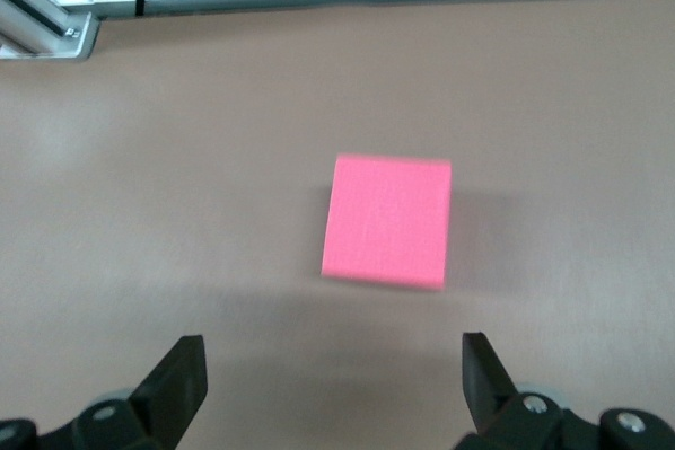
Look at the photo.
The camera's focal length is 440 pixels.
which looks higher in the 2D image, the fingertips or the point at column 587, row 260 In the 2D image, the point at column 587, row 260 appears higher than the fingertips.
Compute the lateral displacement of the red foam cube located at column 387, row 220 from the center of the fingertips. 2.3 centimetres to the right, more or less.
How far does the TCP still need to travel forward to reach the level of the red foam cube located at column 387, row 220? About 5.5 centimetres.
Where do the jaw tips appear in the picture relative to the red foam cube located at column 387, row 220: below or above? In the picture, the jaw tips are below the red foam cube located at column 387, row 220.
